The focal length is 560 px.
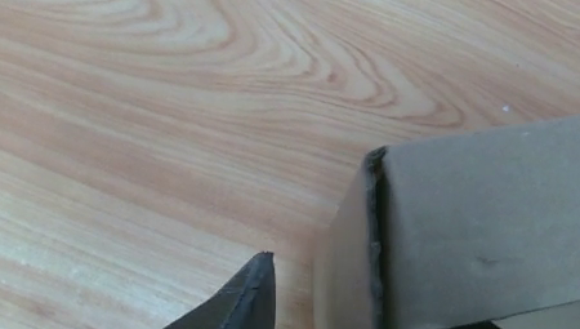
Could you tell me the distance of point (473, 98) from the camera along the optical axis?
0.231 meters

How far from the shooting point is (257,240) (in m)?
0.214

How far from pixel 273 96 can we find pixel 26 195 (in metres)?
0.101

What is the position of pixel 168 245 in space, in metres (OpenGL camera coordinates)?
(-0.045, -0.031, -0.213)

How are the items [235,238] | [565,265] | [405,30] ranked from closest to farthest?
[565,265]
[235,238]
[405,30]

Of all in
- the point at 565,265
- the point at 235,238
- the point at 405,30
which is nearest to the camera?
the point at 565,265

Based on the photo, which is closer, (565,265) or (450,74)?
(565,265)

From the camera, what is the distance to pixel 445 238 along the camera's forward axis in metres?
0.083

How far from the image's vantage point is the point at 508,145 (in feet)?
0.282

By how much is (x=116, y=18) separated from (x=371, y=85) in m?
0.106

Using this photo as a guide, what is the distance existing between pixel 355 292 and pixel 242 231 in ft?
0.371

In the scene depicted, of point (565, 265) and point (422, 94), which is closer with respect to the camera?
point (565, 265)

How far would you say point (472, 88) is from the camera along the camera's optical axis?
0.761 feet

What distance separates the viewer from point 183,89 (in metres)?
0.228

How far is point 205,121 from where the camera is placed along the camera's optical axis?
225mm

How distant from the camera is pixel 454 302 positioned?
0.265 ft

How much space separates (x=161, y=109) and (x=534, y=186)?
16.9 centimetres

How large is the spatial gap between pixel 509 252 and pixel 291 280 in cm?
13.6

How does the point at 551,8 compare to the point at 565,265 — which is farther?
the point at 551,8

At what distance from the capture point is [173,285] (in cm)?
20.9

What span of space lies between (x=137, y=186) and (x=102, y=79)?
0.046 m

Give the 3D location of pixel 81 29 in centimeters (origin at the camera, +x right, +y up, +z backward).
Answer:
(-8.2, 5.4, -23.3)

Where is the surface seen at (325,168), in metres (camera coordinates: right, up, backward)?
(0.014, -0.002, -0.222)
